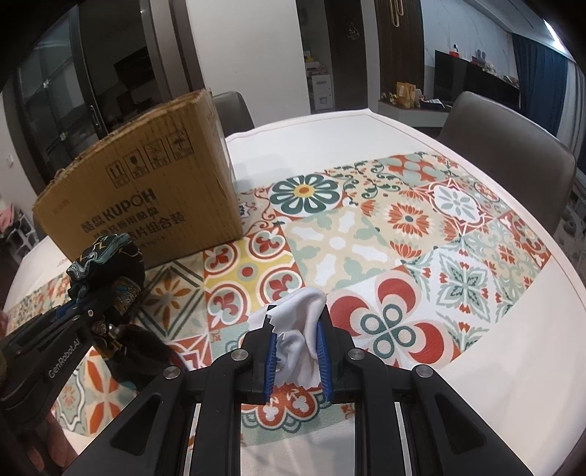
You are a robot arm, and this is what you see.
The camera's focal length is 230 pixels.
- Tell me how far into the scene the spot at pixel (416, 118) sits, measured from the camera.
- The spot at pixel (416, 118) is at a depth of 177.3 centimetres.
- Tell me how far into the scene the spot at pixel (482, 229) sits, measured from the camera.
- The spot at pixel (482, 229) is at a depth of 20.5 centimetres.
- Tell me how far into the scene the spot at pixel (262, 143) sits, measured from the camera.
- The spot at pixel (262, 143) is at a depth of 42.5 centimetres.
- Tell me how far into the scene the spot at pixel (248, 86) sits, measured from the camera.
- The spot at pixel (248, 86) is at a depth of 101.7 centimetres.
